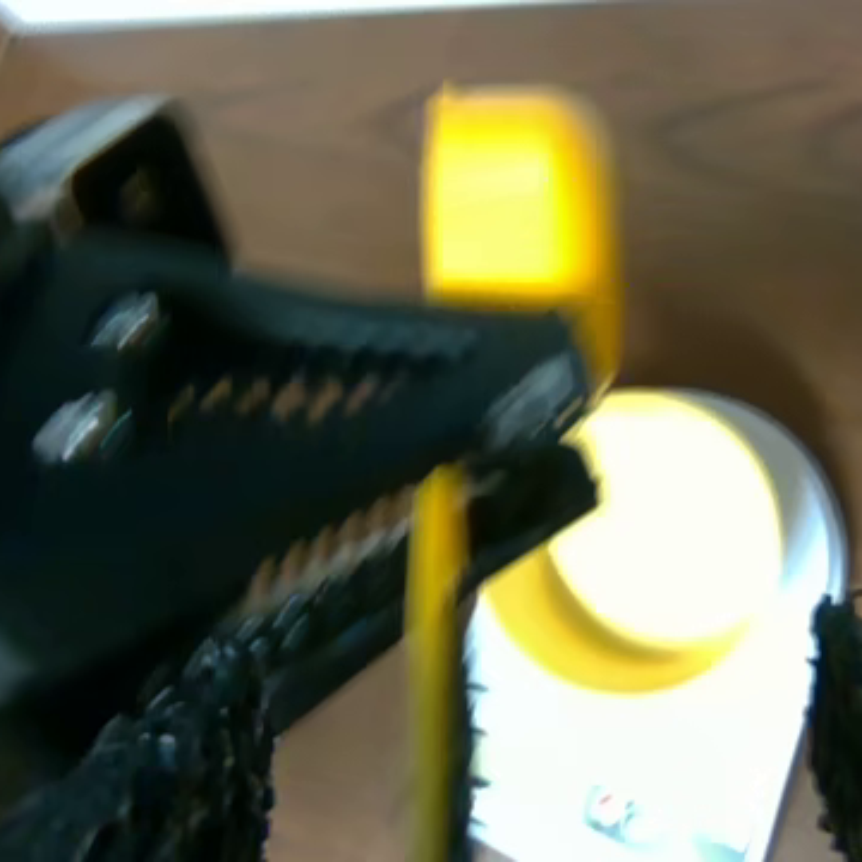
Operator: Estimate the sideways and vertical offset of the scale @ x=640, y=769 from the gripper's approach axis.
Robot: Right 5 centimetres / down 19 centimetres.
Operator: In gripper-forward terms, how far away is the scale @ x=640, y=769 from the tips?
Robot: About 16 centimetres.
